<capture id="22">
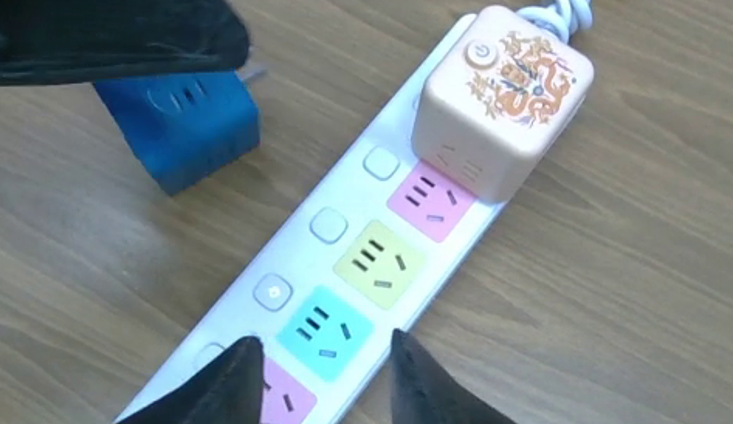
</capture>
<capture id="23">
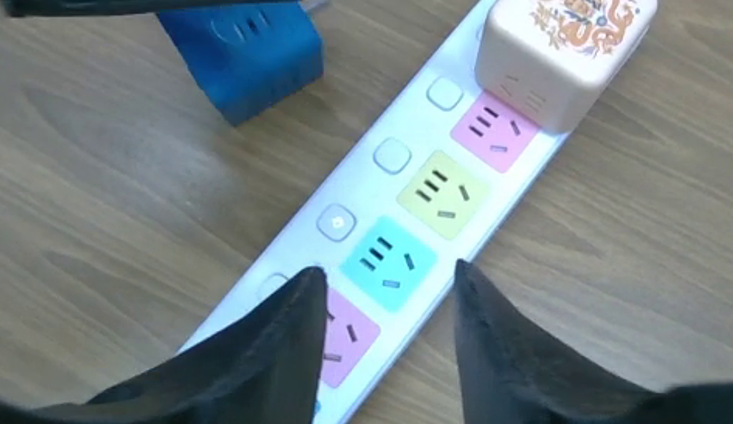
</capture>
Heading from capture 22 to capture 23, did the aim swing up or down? down
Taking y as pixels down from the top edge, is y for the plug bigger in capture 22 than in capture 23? yes
